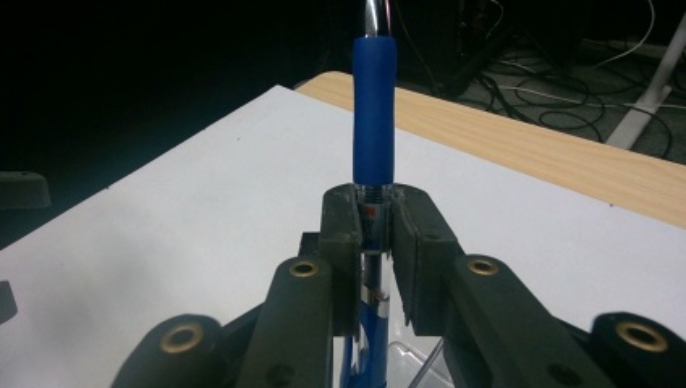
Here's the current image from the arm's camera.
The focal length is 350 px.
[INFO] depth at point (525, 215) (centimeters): 26.1
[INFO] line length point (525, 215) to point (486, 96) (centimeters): 137.9
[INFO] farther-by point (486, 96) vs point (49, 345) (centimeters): 123.0
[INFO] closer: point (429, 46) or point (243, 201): point (243, 201)
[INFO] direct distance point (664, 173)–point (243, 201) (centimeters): 36.0
